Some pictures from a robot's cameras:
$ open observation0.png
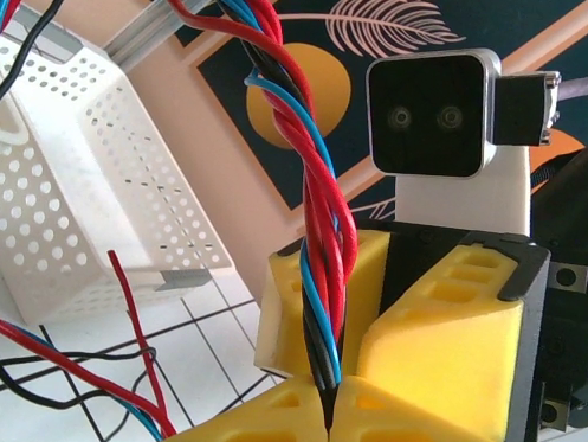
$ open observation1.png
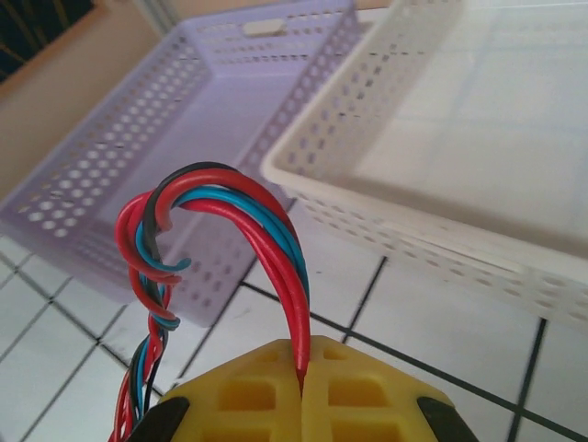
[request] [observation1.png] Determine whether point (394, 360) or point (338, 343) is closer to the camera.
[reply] point (338, 343)
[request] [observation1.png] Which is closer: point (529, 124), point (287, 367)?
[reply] The closer one is point (287, 367).
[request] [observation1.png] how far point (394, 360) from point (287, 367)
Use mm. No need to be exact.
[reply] About 165mm apart.
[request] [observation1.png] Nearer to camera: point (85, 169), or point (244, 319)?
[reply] That's point (244, 319).
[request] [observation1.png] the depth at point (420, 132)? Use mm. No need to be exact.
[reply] It's 314mm away.
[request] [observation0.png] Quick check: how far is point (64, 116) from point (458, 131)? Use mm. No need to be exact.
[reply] Close to 519mm.
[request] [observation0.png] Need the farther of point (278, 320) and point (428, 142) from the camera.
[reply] Farther: point (428, 142)
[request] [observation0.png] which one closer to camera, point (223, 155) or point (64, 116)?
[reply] Looks like point (64, 116).
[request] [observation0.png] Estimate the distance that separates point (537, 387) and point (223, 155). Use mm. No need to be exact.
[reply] About 715mm apart.
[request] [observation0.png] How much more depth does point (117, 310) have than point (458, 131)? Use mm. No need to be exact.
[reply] Looks like 268mm.
